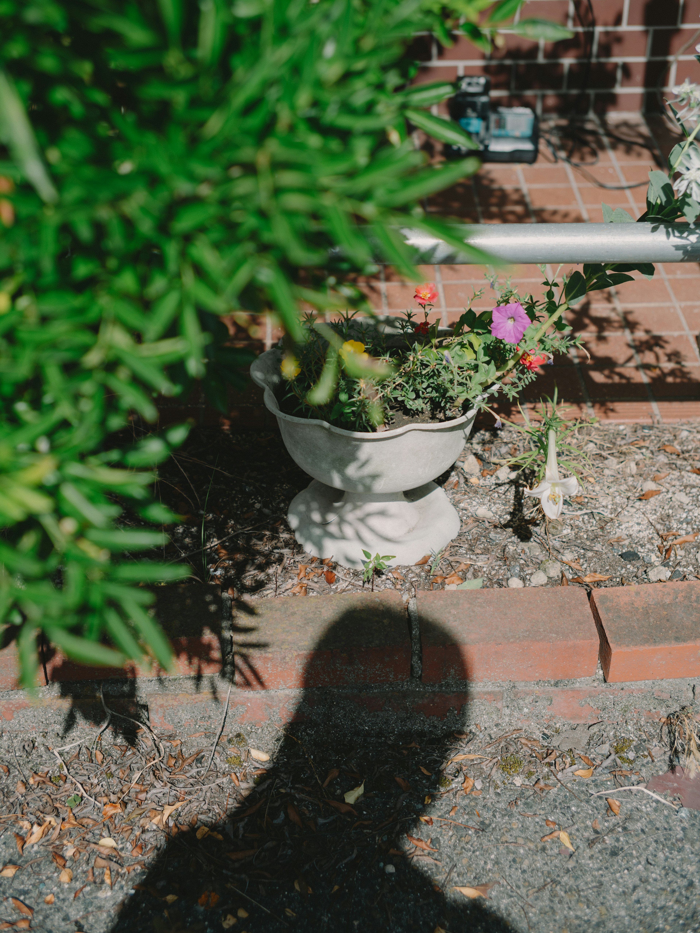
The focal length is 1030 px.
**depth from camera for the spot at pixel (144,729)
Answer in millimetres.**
1260mm

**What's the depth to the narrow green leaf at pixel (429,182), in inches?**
29.3in

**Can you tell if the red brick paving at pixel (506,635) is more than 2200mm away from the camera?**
nope

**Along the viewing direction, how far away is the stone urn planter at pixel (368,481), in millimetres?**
1237mm

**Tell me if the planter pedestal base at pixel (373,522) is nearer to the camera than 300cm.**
yep

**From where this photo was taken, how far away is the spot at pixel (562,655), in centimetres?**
121.2cm

